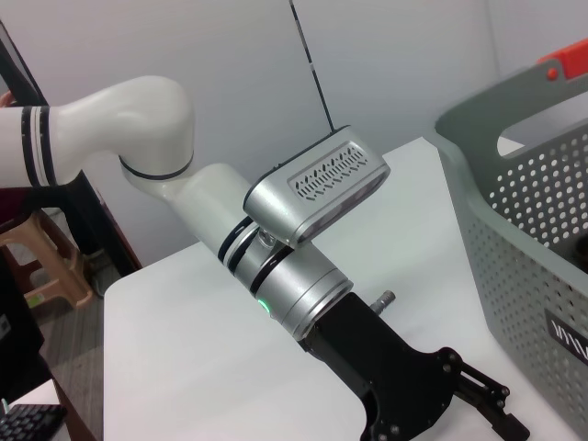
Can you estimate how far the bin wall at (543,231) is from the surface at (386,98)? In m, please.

The distance is about 0.477 m.

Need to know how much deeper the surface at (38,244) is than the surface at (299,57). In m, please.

Roughly 1.717 m.

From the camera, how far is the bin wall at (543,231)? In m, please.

It's about 0.499 m away.

